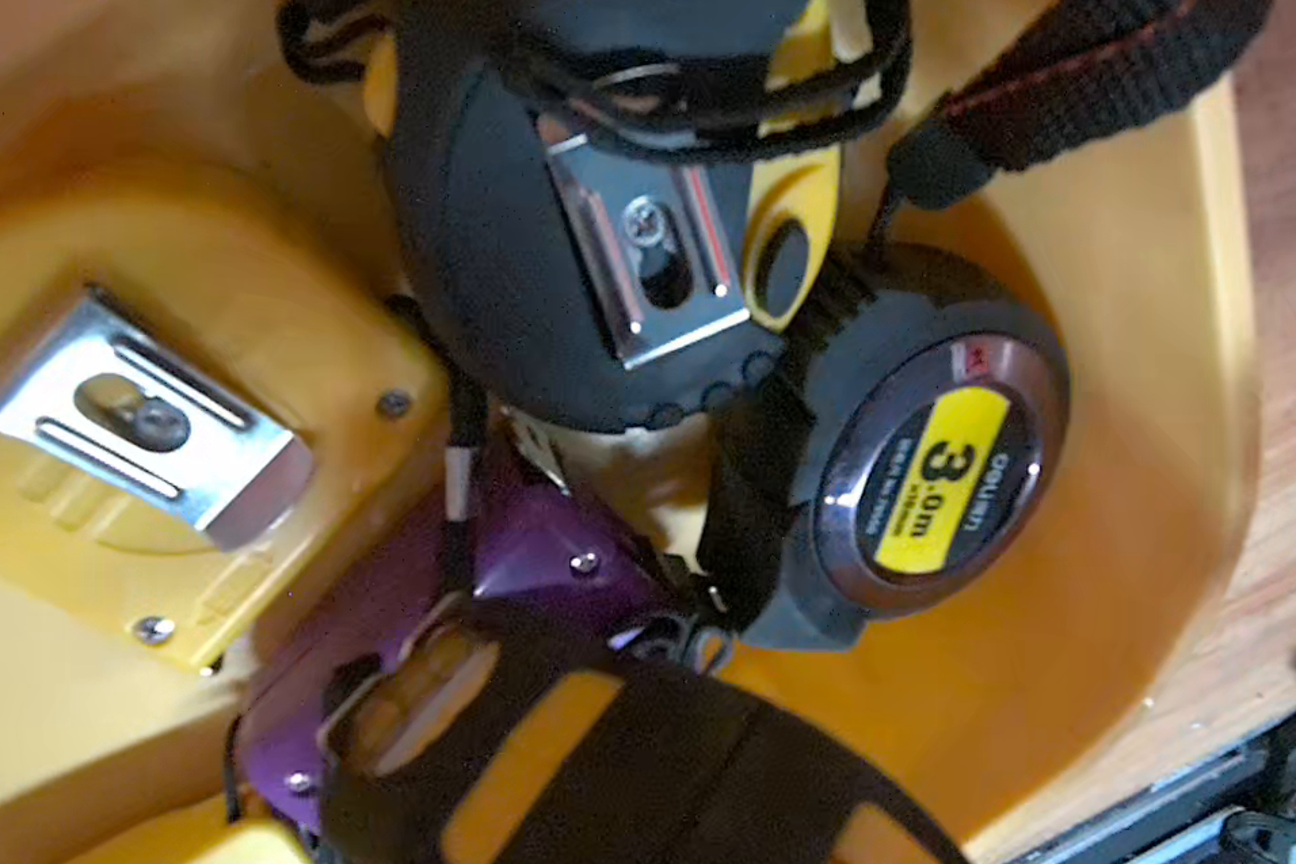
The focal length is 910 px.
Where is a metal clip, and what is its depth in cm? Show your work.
Location: (102, 394)
Endpoints: (114, 485), (199, 369)
Size in pixels = √((199 - 114)² + (485 - 369)²) = 144 px
True size ≈ 1.8 cm
Depth = focal length · true size / size in pixels = 910 · 1.8 / 144 = 11.4 cm
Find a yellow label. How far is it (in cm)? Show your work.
Location: (969, 417)
Endpoints: (903, 573), (979, 387)
Size in pixels = √((979 - 903)² + (573 - 387)²) = 201 px
True size ≈ 3.2 cm
Depth = focal length · true size / size in pixels = 910 · 3.2 / 201 = 14.5 cm
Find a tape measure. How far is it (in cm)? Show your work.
Location: (888, 456)
Endpoints: (748, 642), (1000, 286)
Size in pixels = √((1000 - 748)² + (642 - 286)²) = 436 px
True size ≈ 6.8 cm
Depth = focal length · true size / size in pixels = 910 · 6.8 / 436 = 14.2 cm
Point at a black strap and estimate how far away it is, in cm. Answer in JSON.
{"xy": [1169, 4], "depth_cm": 9.5}
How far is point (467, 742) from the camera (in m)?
0.103
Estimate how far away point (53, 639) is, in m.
0.148
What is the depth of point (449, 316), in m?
0.115
